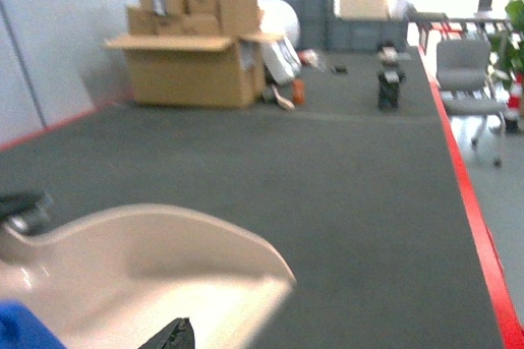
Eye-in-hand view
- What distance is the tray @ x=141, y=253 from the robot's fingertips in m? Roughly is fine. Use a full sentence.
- The straight-line distance between the gripper tips and the tray @ x=141, y=253 is 0.29 m.
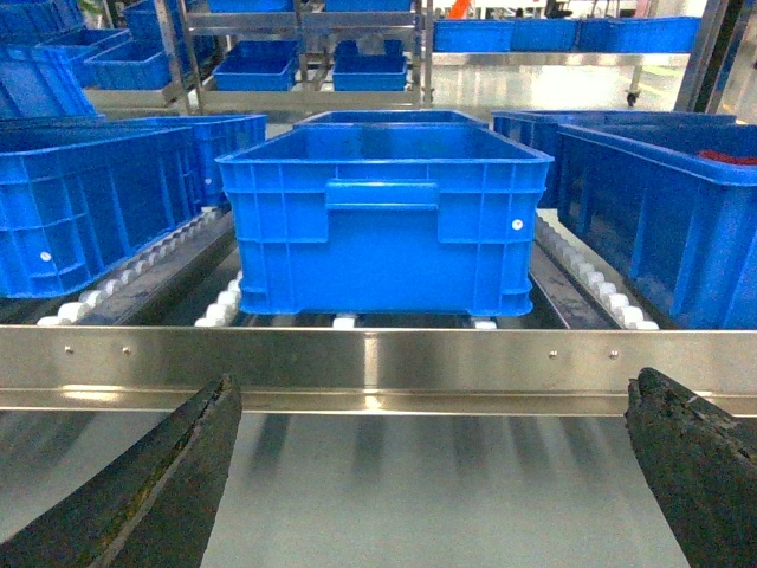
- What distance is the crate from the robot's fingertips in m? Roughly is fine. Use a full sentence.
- The straight-line distance between the gripper tips and the crate is 0.37 m.
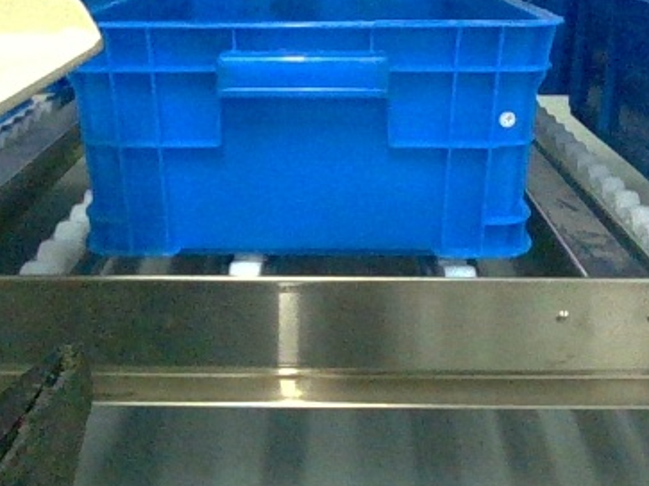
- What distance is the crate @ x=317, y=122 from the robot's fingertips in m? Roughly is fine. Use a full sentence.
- The straight-line distance between the gripper tips and the crate @ x=317, y=122 is 0.38 m.
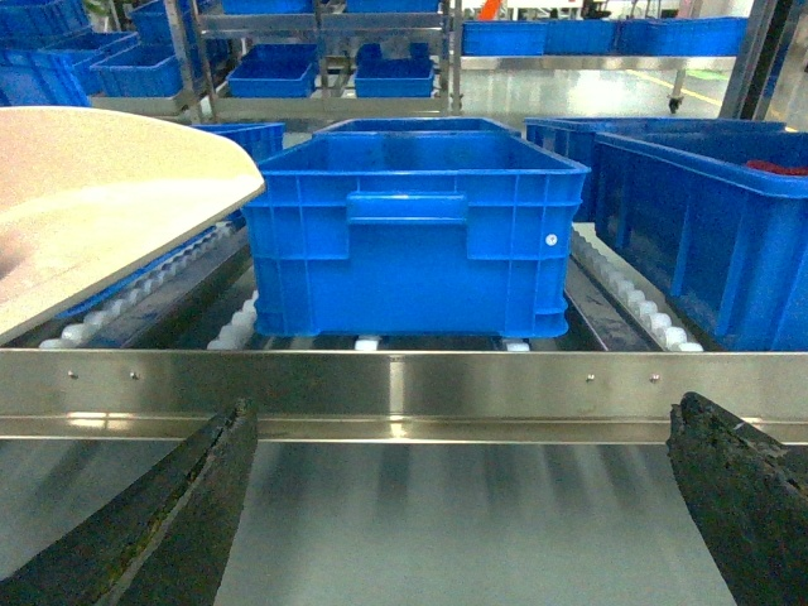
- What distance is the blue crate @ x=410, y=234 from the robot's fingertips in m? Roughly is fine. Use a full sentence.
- The straight-line distance between the gripper tips and the blue crate @ x=410, y=234 is 0.38 m.
